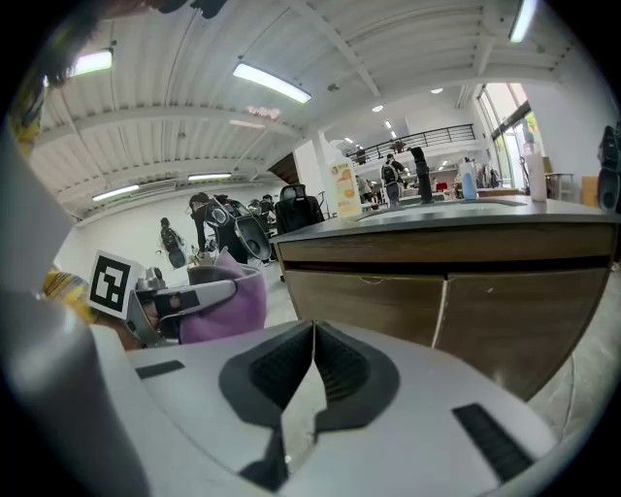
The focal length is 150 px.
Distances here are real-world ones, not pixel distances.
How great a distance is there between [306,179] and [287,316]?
11.576ft

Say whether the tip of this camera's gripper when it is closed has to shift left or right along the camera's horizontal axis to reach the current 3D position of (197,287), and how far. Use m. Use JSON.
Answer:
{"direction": "left", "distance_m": 0.135}

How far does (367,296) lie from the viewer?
0.282 m

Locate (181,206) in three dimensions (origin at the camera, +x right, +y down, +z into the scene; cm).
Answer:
(-385.6, -124.4, 339.2)

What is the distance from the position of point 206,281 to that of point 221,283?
0.031 m

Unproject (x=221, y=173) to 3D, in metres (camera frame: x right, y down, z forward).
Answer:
(-2.557, -2.107, 3.469)

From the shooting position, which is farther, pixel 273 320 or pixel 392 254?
pixel 273 320

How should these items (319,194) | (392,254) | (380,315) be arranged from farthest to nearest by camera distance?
(319,194), (380,315), (392,254)

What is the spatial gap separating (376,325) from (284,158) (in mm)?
4960

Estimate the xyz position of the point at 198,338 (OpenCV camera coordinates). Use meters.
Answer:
(-0.154, 0.121, 0.150)

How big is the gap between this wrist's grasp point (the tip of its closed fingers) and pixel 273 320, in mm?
1337

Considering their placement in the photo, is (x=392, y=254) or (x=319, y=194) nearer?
(x=392, y=254)

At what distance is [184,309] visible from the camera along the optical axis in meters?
0.136

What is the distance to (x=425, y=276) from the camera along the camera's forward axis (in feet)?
0.672

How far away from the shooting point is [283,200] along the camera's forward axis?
4.649 feet

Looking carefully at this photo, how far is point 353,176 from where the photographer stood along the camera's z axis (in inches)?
19.67

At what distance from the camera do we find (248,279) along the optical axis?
0.205 m

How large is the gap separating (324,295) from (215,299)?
0.249 meters

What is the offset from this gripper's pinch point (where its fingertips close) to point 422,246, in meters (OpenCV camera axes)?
(0.171, -0.057, 0.085)

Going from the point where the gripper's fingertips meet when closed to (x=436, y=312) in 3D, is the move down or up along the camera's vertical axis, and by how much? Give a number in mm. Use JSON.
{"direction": "down", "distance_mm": 59}

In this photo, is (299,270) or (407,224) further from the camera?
(299,270)

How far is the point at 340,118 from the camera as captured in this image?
242.6cm

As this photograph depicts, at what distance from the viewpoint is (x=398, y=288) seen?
0.238 m

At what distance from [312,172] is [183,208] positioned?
12.784 feet

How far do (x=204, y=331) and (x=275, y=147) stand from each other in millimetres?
4582

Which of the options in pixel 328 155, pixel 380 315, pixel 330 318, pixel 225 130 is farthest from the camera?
pixel 328 155

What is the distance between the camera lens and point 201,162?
9.457 feet
